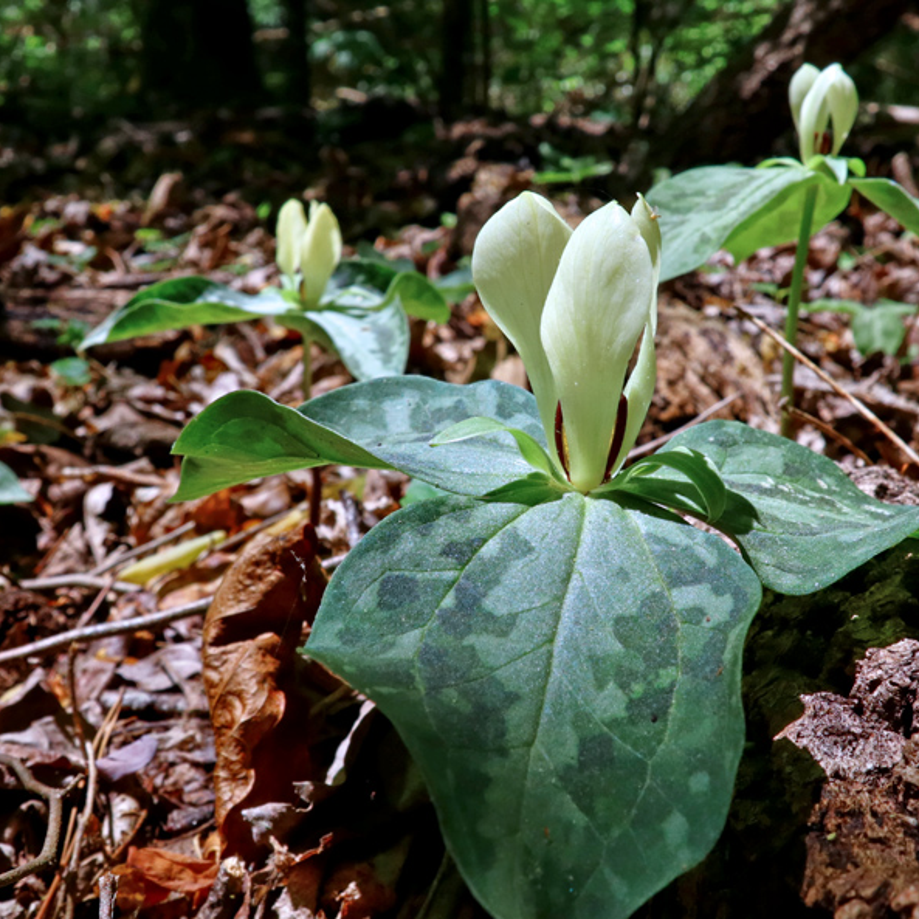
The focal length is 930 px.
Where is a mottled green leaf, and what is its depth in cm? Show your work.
Position in the image: (360, 436)
Edge pixels: (174, 445), (540, 426)
Span in pixels = √((540 - 174)² + (445 - 426)²) = 366 px
Real span ≈ 9.6 cm
Distance from the camera = focal length × real span / span in pixels = 930 × 9.6 / 366 = 24.4 cm
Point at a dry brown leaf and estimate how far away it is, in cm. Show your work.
Position in the image: (259, 676)
Edge pixels: (244, 856), (275, 536)
Span in pixels = √((275 - 244)² + (856 - 536)²) = 321 px
Real span ≈ 10.1 cm
Distance from the camera = focal length × real span / span in pixels = 930 × 10.1 / 321 = 29.3 cm
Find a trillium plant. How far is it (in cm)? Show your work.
Position in the image: (571, 571)
Edge pixels: (496, 217), (639, 899)
Span in pixels = √((639 - 496)² + (899 - 217)²) = 697 px
Real span ≈ 16.2 cm
Distance from the camera = focal length × real span / span in pixels = 930 × 16.2 / 697 = 21.6 cm
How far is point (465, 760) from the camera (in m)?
0.185
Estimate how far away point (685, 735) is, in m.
0.189
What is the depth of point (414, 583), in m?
0.212
